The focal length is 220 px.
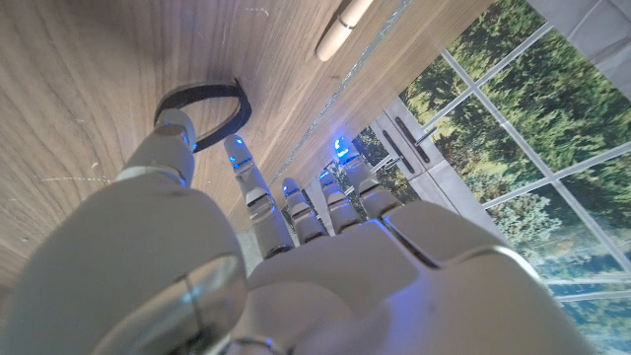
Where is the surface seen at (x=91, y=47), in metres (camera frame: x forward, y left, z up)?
(0.116, 0.115, 0.065)

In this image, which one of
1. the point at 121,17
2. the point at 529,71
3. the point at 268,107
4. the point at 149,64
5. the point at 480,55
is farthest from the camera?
the point at 480,55

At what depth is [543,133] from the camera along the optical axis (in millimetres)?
370

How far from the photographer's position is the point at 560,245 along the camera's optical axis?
1.294 feet

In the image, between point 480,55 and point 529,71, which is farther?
point 480,55

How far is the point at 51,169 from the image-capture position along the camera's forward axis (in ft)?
0.535

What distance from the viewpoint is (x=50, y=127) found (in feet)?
0.454

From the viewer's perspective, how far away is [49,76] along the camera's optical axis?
0.382 feet

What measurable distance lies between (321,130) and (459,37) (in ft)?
0.991

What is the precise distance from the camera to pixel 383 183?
612 mm

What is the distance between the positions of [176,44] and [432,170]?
524 millimetres

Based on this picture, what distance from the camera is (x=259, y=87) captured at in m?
0.216

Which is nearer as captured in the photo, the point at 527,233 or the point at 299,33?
the point at 299,33

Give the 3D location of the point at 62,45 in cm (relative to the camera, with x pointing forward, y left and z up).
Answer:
(10.9, 12.2, 6.2)

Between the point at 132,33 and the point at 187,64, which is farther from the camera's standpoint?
the point at 187,64

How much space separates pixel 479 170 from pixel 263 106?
0.446 metres

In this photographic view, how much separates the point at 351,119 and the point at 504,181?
31.4 centimetres

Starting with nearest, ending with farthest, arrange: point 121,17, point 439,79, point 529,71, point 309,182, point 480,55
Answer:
point 121,17 → point 529,71 → point 480,55 → point 439,79 → point 309,182

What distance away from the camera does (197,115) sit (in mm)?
200

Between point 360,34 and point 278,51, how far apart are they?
10.2 cm

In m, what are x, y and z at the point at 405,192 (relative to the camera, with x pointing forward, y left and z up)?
(0.573, -0.247, -0.025)

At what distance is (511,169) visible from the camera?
16.23 inches
